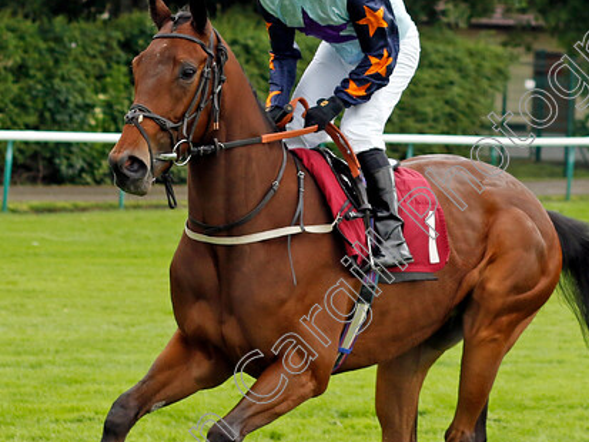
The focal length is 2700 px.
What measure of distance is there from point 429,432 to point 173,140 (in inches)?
256

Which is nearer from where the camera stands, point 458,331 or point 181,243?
point 181,243

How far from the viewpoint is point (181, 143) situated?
332 inches

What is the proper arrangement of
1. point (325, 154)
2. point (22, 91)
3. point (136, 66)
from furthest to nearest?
point (22, 91)
point (325, 154)
point (136, 66)

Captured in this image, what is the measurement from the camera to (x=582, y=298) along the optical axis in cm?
1229

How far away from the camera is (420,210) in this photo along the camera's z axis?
10.4 meters

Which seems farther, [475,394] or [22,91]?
[22,91]

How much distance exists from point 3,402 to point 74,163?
61.7 ft

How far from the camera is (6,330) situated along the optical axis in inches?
749

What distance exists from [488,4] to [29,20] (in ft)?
32.4

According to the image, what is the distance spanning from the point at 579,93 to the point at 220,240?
3584 cm

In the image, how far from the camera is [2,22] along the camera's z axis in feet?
107

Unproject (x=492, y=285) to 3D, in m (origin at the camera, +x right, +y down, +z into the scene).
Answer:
(0.80, 0.26, 10.90)

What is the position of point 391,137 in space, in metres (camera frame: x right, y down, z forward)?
(1.08, -0.93, 29.98)

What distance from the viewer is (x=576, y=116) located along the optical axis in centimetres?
4852

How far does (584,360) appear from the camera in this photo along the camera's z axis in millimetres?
19073

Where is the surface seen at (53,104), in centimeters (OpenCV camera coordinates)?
(-296, -143, 3309)

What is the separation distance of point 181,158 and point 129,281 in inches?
595

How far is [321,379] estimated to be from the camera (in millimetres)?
9242

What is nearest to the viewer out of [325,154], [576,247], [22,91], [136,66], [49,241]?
[136,66]

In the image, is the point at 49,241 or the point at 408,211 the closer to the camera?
the point at 408,211

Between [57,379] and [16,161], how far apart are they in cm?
1759

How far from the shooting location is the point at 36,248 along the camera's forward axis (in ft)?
84.8
